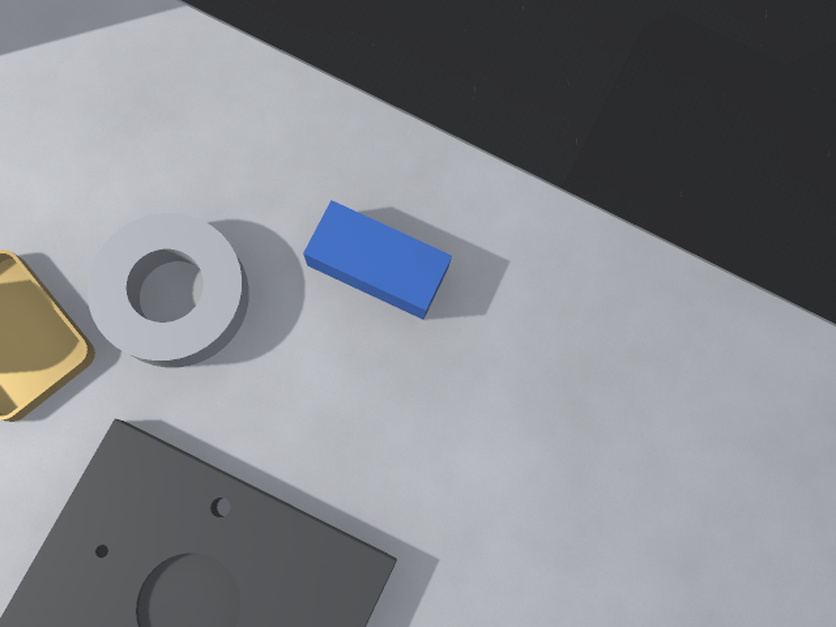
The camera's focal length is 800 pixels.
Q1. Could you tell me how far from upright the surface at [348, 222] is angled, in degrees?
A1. 90 deg

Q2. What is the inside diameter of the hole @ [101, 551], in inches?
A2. 0.2 inches

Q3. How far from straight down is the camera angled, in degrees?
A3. 13 deg

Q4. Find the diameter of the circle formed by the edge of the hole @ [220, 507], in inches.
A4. 0.3 inches

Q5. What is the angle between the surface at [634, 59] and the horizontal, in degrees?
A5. 0 deg

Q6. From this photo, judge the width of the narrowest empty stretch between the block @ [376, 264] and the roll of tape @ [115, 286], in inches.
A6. 1.1 inches

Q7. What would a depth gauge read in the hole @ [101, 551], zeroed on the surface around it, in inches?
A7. 0.2 inches

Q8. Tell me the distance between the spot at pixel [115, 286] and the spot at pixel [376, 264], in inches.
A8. 4.3 inches

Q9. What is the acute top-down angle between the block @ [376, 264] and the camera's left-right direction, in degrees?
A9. 25 deg

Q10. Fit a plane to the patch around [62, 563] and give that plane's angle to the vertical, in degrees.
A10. 90 deg

